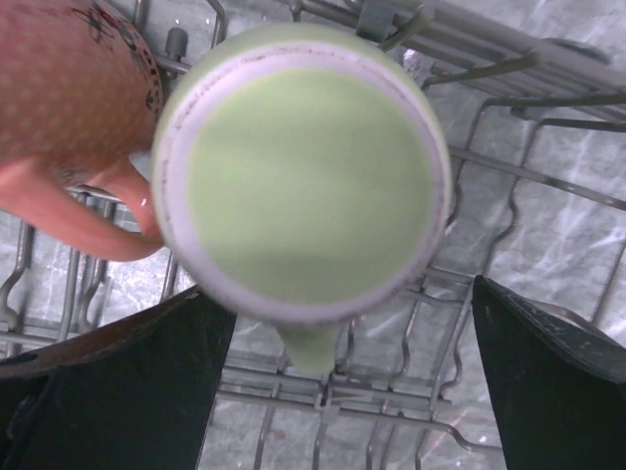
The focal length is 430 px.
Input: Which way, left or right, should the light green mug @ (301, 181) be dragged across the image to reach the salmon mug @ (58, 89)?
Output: left
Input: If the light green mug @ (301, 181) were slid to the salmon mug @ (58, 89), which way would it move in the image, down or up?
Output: up
